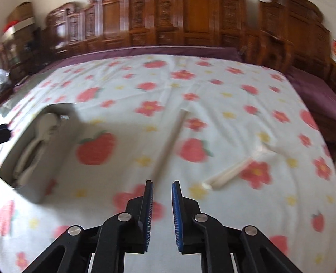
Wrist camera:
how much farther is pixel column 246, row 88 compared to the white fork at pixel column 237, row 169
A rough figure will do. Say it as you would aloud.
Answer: sixteen centimetres
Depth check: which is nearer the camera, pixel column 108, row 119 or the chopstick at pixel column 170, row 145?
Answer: the chopstick at pixel column 170, row 145
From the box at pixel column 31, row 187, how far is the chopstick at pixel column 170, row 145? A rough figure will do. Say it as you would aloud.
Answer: twenty-four centimetres
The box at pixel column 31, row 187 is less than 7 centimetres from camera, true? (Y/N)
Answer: N
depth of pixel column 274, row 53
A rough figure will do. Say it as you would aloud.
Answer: sixty-six centimetres
